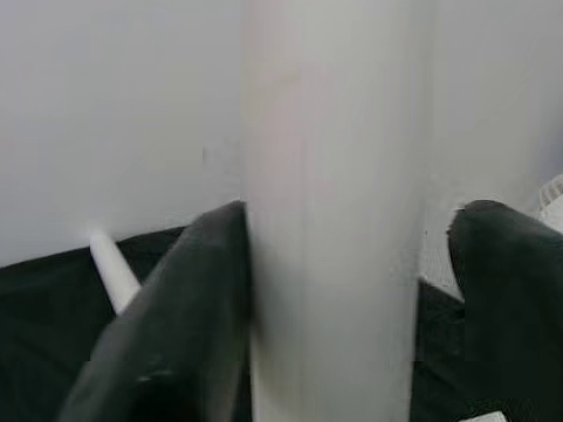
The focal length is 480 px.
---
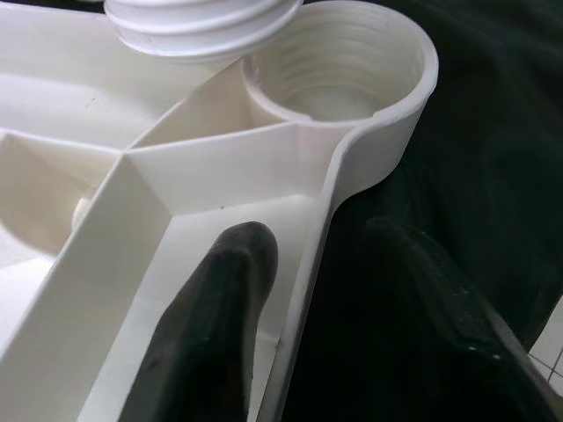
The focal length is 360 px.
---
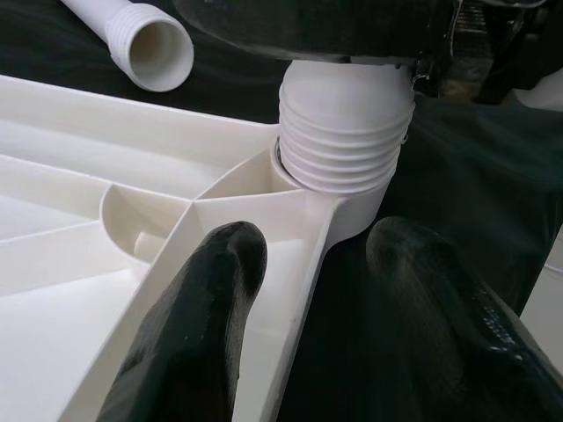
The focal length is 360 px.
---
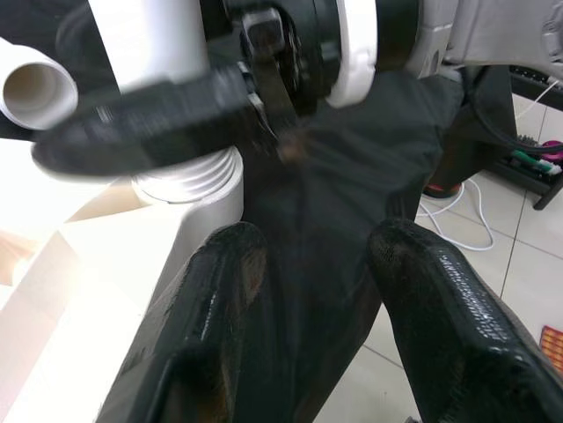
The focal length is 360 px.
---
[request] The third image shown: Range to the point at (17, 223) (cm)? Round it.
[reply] Estimated at 17cm.
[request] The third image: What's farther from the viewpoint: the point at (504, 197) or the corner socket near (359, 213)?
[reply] The point at (504, 197) is the farther one.
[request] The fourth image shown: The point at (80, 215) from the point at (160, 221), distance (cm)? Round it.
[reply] It's about 4cm.
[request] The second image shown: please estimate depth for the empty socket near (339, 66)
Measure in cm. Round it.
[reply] Roughly 15cm from the viewpoint.
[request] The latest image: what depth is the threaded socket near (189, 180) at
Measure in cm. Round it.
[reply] 15cm.
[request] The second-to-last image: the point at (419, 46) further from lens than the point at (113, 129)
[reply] nope
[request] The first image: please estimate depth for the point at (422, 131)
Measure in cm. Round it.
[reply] 8cm from the camera.
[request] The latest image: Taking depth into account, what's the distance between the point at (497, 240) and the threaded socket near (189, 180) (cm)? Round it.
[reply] Roughly 106cm in a straight line.
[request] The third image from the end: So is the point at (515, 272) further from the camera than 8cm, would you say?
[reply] yep
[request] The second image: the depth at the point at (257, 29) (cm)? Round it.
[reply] Approximately 10cm.
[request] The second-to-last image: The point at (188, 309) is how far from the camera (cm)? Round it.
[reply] It's 6cm away.
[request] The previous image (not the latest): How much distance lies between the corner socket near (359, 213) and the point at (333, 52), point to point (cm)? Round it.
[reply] Around 8cm, point to point.
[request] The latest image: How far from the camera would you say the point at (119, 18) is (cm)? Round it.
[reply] It's 11cm away.
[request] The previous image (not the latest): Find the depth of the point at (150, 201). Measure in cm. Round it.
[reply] 15cm from the camera.
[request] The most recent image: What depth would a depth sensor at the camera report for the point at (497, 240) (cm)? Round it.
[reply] I'd say 99cm.
